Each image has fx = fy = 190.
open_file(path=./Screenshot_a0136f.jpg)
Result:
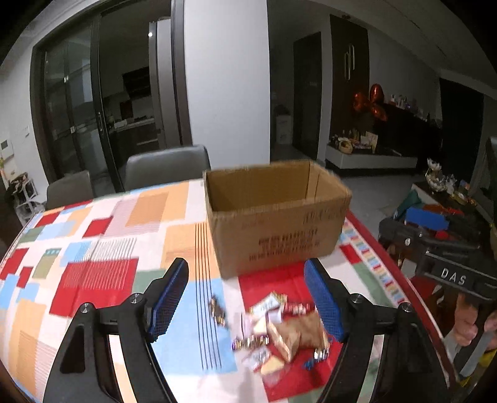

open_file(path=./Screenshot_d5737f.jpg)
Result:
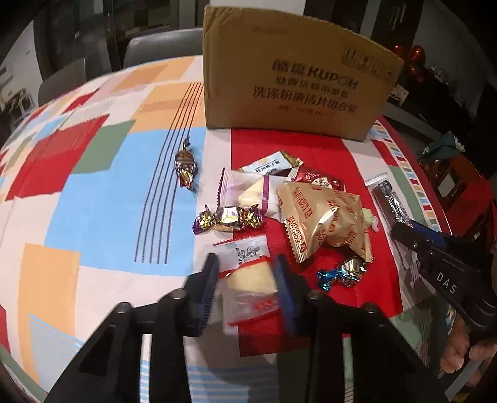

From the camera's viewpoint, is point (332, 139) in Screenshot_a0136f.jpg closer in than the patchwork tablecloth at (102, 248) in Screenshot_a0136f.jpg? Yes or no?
no
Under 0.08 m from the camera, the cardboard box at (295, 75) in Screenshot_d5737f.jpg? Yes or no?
no
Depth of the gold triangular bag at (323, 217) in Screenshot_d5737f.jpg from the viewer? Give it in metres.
Roughly 0.12 m.
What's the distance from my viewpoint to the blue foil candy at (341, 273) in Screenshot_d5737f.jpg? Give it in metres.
Maybe 0.13 m.
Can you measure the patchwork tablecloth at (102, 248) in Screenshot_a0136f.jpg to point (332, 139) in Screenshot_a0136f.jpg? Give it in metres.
They're about 2.58 m apart.
